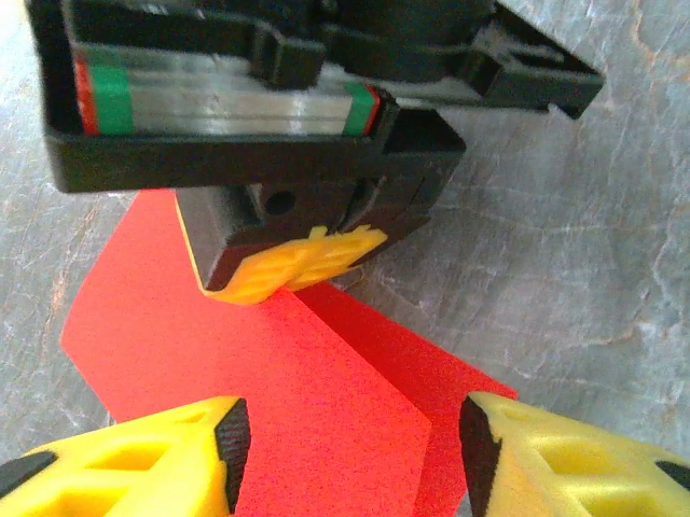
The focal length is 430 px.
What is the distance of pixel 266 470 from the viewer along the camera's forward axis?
5.55 inches

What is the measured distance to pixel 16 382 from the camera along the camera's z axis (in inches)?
8.67

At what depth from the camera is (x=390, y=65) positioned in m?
0.063

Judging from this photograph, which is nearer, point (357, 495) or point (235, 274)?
point (235, 274)

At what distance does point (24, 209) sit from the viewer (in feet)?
0.885

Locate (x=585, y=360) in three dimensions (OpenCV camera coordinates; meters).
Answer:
(0.065, 0.027, 0.112)

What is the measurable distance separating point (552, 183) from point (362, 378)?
0.084 meters

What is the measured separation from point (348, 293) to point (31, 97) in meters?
0.315

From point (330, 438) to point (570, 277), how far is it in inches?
3.42

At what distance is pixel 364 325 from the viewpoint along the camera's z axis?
14.1cm

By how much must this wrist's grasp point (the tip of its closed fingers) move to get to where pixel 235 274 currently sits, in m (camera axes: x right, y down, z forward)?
(-0.025, -0.031, 0.004)

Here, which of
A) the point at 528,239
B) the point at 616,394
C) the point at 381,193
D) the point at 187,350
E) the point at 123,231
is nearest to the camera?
the point at 381,193

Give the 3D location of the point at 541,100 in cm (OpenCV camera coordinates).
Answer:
(3.8, -3.0, 7.9)

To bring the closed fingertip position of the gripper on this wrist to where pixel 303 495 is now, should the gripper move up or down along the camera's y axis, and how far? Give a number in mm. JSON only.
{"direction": "down", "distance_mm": 40}

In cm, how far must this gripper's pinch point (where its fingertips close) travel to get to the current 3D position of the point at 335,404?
4.4

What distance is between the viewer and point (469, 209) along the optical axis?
0.138 metres

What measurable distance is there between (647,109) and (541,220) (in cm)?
4.3

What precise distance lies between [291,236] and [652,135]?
10.9 cm

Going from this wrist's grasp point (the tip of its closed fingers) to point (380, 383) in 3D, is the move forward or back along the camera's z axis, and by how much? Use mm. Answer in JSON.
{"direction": "forward", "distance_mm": 39}

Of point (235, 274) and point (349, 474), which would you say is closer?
point (235, 274)

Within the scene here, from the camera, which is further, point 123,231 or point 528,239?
point 123,231

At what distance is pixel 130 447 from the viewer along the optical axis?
0.238 ft

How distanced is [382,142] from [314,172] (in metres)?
0.012

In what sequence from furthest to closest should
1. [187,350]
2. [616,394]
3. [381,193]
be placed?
[187,350] → [616,394] → [381,193]

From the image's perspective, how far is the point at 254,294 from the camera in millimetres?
119

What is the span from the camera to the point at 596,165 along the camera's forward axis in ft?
0.408

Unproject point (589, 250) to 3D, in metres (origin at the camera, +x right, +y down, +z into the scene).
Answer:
(0.070, -0.003, 0.119)
